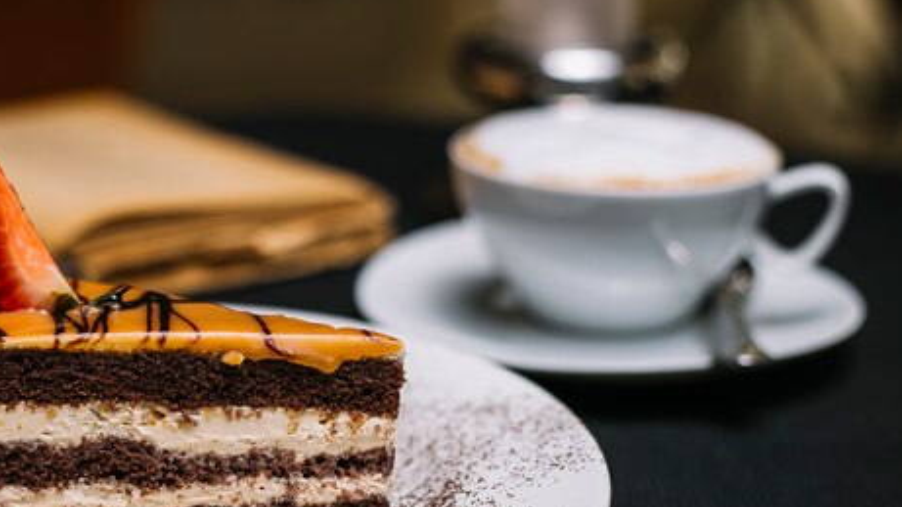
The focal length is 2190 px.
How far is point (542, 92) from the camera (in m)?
0.720
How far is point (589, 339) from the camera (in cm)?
61.3
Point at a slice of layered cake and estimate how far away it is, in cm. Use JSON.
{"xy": [120, 412], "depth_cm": 52.9}
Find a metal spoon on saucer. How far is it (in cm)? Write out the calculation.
Location: (734, 320)
Edge pixels: (736, 261), (736, 367)
Size in pixels = 367 − 261 = 106 px
Actual size ≈ 2.9 cm
Depth = focal length × actual size ÷ size in pixels = 2190 × 2.9 ÷ 106 = 59.9 cm
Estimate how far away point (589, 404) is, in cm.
58.4
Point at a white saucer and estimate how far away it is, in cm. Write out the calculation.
Location: (513, 339)
Edge pixels: (357, 296), (854, 331)
Size in pixels = √((854 − 357)² + (331 − 296)²) = 498 px
Actual size ≈ 14.3 cm
Depth = focal length × actual size ÷ size in pixels = 2190 × 14.3 ÷ 498 = 62.9 cm
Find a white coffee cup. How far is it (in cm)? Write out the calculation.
Location: (629, 208)
Edge pixels: (460, 200), (844, 216)
Size in pixels = √((844 − 460)² + (216 − 200)²) = 384 px
Actual size ≈ 10.7 cm
Depth = focal length × actual size ÷ size in pixels = 2190 × 10.7 ÷ 384 = 61.0 cm
